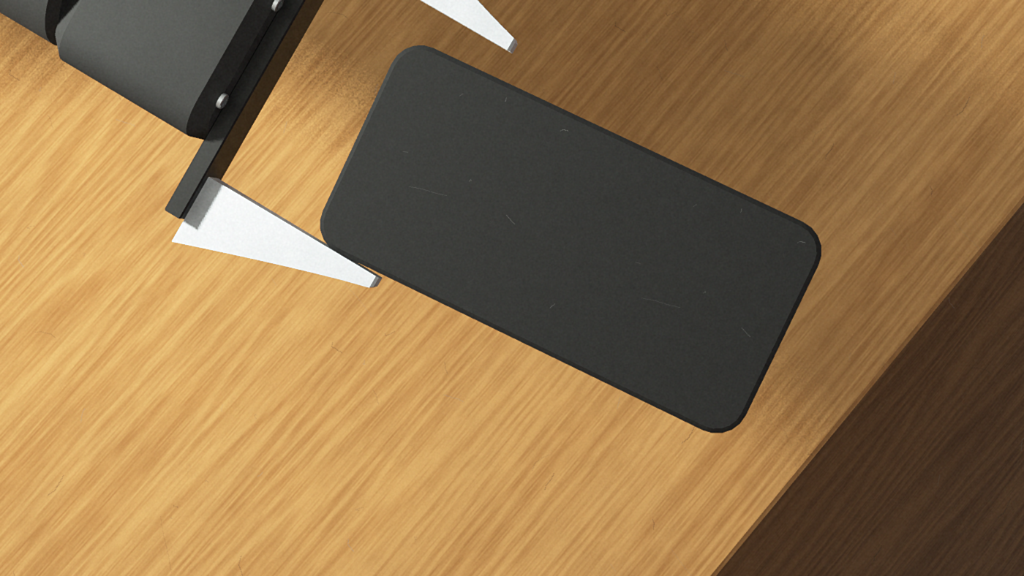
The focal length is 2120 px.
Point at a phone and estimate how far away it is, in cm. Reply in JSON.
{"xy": [570, 238], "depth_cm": 64.2}
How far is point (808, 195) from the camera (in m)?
0.98
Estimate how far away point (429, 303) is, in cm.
97.0
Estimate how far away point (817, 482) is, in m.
1.77
